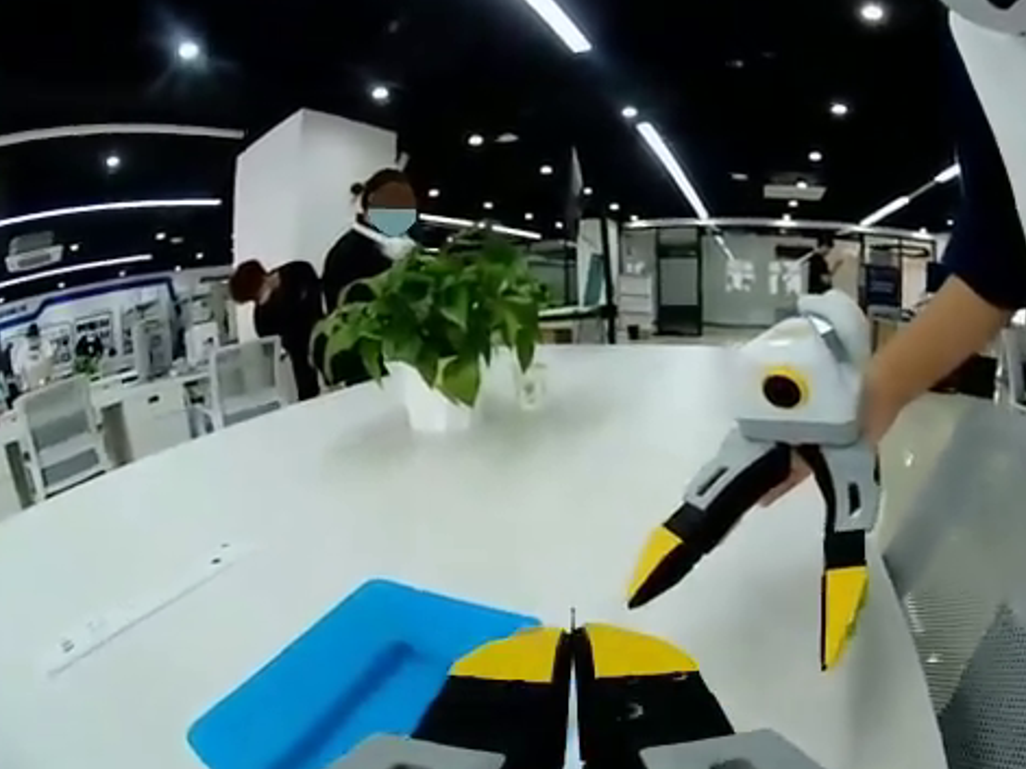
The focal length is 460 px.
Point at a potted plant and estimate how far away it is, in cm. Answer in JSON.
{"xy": [441, 310], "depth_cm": 60.8}
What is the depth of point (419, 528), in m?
0.435
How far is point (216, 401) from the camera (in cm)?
192.7
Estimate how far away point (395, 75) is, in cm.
253.3
